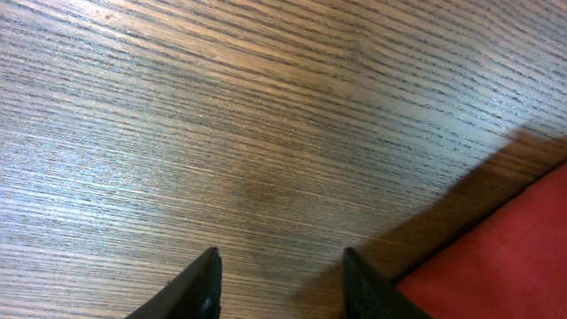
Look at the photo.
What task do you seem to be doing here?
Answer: You seem to be handling a piece of red fabric on a wooden surface.
Estimate the camera's range to the spot at (112, 185). Give it in centimeters. Reply in plain English.
Answer: The camera sees the spot at (112, 185) at a depth of 10.8 cm.
Between the spot at (407, 63) and the spot at (148, 22), how far is it (centimeters)? Reply in plain English.
Answer: From the spot at (148, 22) to the spot at (407, 63) it is 8.7 cm.
Could you tell me how far apart the spot at (505, 257) and the spot at (244, 154) really are (centimeters)? Reply in plain English.
Answer: The distance separating the spot at (505, 257) and the spot at (244, 154) is roughly 11.6 cm.
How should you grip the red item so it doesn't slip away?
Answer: Pinch an edge between your fingers.
What distance is the spot at (244, 154) from the camera at (centimeters)? Reply in plain English.
Answer: The distance between the lens and the spot at (244, 154) is 10.9 cm.
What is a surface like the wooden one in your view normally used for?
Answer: It is normally used for resting or working on things.
